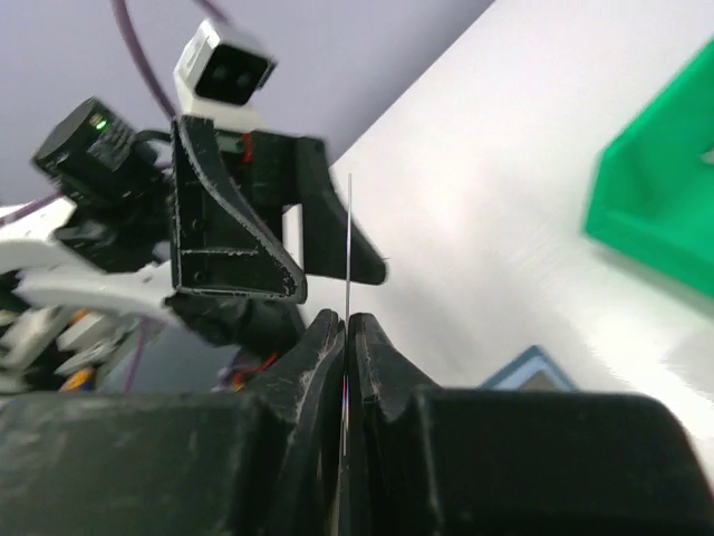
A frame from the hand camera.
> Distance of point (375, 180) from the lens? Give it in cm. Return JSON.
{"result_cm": 61.3}
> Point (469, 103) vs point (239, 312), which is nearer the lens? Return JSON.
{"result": "point (239, 312)"}
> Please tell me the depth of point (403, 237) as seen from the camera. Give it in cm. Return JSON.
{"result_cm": 51.7}
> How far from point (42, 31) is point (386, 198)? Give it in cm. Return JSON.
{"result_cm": 48.2}
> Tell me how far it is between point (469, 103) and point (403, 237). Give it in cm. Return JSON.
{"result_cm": 20.8}
